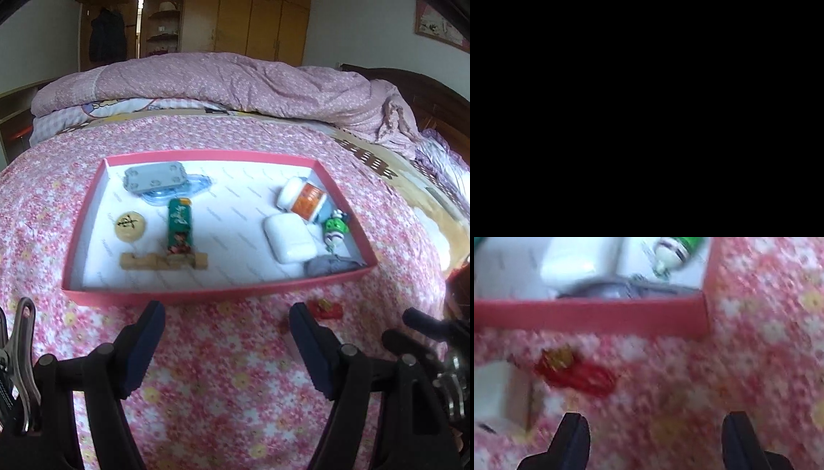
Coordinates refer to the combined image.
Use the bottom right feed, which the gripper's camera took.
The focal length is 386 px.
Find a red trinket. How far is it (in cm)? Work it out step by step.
Pixel: (574, 373)
Endpoints: (563, 388), (583, 354)
Size in pixels = sqrt((583 - 563)^2 + (388 - 354)^2) = 39 px
Actual size ≈ 1.9 cm
Distance from the camera = focal length * actual size / size in pixels = 386 * 1.9 / 39 = 18.8 cm
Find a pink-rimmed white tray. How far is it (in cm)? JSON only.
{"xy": [557, 314], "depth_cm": 18.3}
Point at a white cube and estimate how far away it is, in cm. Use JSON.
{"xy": [498, 397], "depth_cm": 16.1}
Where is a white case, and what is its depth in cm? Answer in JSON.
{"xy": [577, 254], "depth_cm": 20.4}
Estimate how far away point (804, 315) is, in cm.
17.9
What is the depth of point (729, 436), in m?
0.104
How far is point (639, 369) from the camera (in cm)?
18.0
